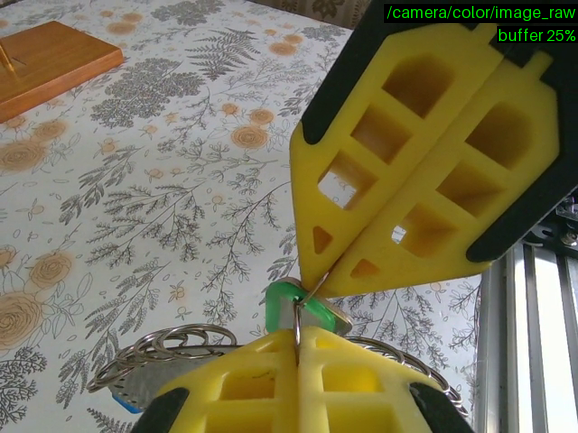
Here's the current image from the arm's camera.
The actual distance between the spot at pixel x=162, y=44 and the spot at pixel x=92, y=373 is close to 442 mm.
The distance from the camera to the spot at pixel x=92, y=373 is 219 mm.
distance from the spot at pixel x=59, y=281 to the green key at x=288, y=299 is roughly 235 mm
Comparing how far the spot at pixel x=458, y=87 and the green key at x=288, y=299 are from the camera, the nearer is the spot at pixel x=458, y=87.
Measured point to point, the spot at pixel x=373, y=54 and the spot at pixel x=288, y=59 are 479 mm apart.
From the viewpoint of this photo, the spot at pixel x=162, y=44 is 493 mm away.
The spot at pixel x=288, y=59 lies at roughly 503 mm from the camera.
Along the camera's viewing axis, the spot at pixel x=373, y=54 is 67 mm out.
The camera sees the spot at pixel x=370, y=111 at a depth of 71 mm.
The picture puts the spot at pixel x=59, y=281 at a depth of 255 mm.
